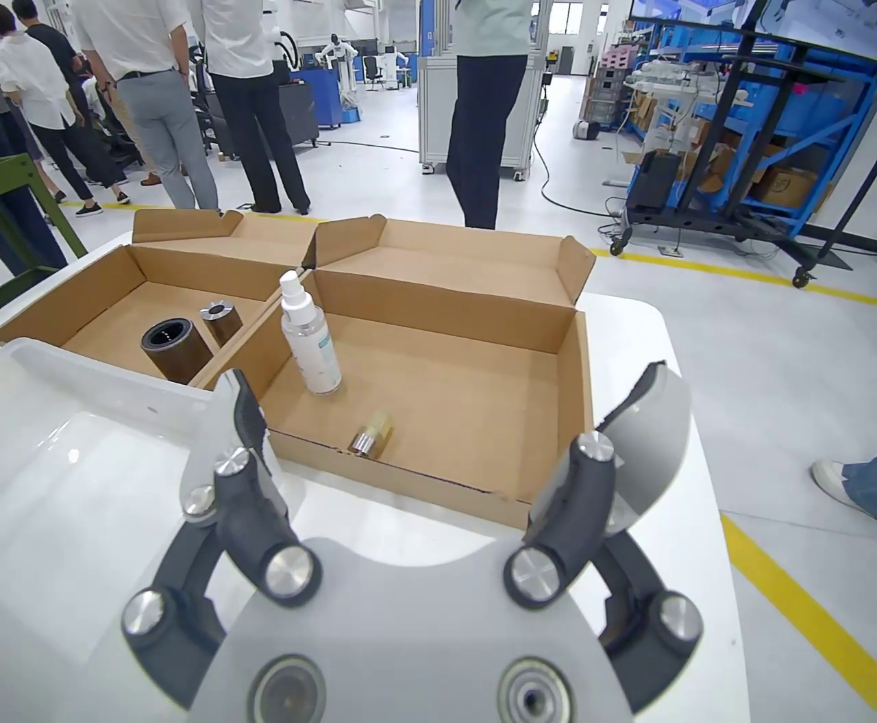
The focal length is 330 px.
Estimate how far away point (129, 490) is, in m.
0.286
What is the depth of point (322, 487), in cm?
29.0
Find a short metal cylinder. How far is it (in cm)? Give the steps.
Position in the image: (175, 345)
Opposite edges: (156, 365), (197, 331)
Size in the image = √((197 − 156)² + (365 − 331)²) = 53 px
Physical size ≈ 5.1 cm
Depth = focal length × physical size / size in the image = 330 × 5.1 / 53 = 31.8 cm
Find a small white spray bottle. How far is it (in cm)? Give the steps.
Position in the image: (305, 330)
Opposite edges: (287, 341), (327, 324)
Size in the image = √((327 − 287)² + (341 − 324)²) = 43 px
Physical size ≈ 3.9 cm
Depth = focal length × physical size / size in the image = 330 × 3.9 / 43 = 29.9 cm
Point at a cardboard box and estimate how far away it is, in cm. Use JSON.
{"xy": [458, 332], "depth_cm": 40.9}
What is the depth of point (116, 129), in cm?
296.5
